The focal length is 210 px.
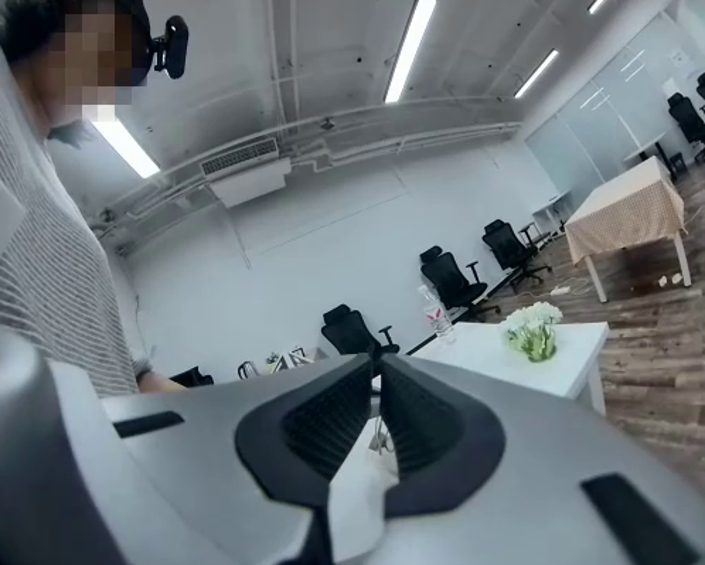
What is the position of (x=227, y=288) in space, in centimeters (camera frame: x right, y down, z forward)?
(-156.9, 10.3, 253.1)

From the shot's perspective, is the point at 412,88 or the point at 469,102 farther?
the point at 469,102

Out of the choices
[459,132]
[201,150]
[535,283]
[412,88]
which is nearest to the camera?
[201,150]

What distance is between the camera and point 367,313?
106.51 inches

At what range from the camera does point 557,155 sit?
2.81 m

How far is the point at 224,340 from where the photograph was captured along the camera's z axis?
2462mm

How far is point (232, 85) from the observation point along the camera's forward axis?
1446 mm

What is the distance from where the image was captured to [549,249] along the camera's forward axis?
2.87m

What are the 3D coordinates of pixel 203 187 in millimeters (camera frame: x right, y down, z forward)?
(-1882, -1108, 2224)

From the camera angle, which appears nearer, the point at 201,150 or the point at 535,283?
the point at 201,150

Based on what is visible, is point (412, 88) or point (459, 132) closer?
point (412, 88)

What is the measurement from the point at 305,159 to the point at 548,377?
2789 millimetres

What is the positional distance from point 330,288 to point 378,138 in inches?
90.25

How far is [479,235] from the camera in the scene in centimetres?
302.5

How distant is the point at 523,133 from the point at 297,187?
5.07 m

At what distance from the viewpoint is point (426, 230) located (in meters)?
2.93

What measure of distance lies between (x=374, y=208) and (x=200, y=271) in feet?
8.17

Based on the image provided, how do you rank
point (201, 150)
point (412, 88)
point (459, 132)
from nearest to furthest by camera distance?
point (201, 150)
point (412, 88)
point (459, 132)

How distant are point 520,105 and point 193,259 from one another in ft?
22.35

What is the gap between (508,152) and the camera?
11.208 feet

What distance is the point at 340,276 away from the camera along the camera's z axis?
271.7 centimetres

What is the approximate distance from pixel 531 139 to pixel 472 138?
1779mm

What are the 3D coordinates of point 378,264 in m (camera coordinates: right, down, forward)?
(0.344, -0.240, 2.795)
